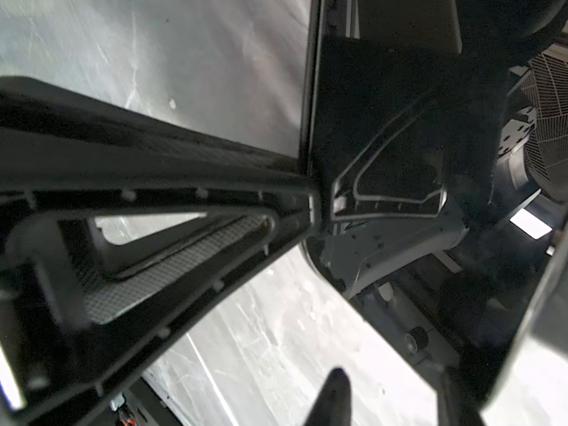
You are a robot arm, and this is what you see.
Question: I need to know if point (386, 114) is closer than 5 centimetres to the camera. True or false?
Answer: False.

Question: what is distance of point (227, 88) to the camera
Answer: About 15.1 centimetres.

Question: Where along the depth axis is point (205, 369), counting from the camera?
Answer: About 27.0 centimetres.

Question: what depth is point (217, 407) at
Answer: About 27.9 centimetres.

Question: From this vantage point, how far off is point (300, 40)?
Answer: About 11.6 centimetres.

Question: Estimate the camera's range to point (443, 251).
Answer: About 10.0 centimetres.

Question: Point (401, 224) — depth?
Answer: About 10.5 centimetres.

